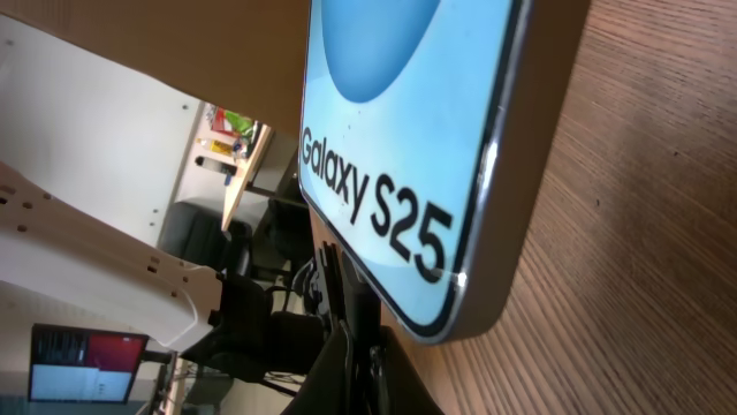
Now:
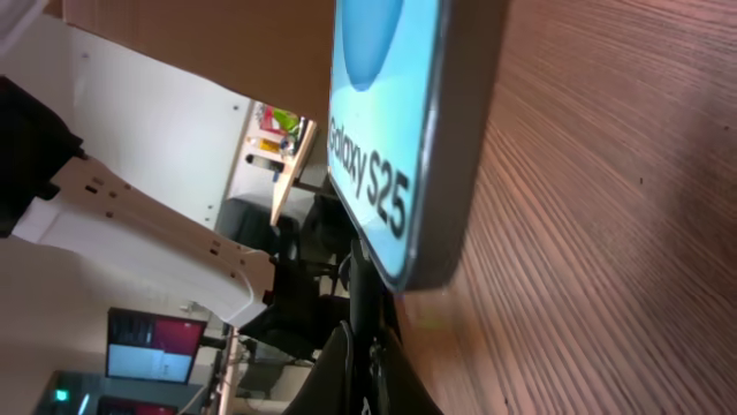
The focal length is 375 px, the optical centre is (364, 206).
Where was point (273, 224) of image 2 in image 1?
[224, 229]
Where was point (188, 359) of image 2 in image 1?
[127, 376]
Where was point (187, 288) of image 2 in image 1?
[118, 311]
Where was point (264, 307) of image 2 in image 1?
[209, 328]
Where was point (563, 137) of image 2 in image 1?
hidden
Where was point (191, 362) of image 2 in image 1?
[131, 379]
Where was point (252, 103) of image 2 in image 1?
[203, 103]
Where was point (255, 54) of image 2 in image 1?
[204, 53]
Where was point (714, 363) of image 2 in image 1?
[669, 388]
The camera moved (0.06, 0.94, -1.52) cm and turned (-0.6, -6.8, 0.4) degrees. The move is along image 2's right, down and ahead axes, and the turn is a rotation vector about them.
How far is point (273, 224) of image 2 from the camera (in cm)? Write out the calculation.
In image 1: (224, 229)
Lens distortion: small
With the camera's turn undone = (224, 229) rotated by (0.6, 6.8, -0.4) degrees = (273, 225)
Shift in y = 225 − 224 = 1 px, too small to triangulate
Estimated depth ≈ 250.0 cm
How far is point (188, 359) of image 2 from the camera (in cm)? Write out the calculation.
In image 1: (127, 376)
Lens distortion: small
With the camera's turn undone = (127, 376) rotated by (0.6, 6.8, -0.4) degrees = (187, 362)
Shift in y = 362 − 359 = 3 px, too small to triangulate
Estimated depth ≈ 161.5 cm
